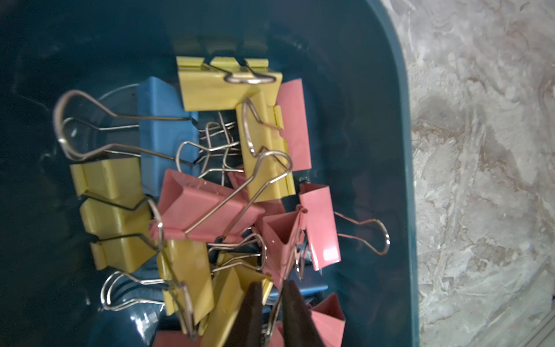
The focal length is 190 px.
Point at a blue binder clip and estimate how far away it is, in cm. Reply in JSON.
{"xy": [162, 135], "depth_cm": 9.3}
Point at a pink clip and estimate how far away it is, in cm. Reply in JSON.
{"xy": [290, 100], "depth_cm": 10.6}
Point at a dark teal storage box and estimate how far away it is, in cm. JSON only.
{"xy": [91, 46], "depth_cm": 7.4}
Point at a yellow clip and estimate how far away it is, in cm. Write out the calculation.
Position in the image: (207, 93)
Opposite edges: (180, 84), (280, 84)
Apparent size = 280 - 180 = 100 px
True size ≈ 4.7 cm
Depth = focal length · true size / apparent size = 190 · 4.7 / 100 = 8.9 cm
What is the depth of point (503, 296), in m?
0.294
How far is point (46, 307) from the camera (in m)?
0.079
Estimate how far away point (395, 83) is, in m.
0.077
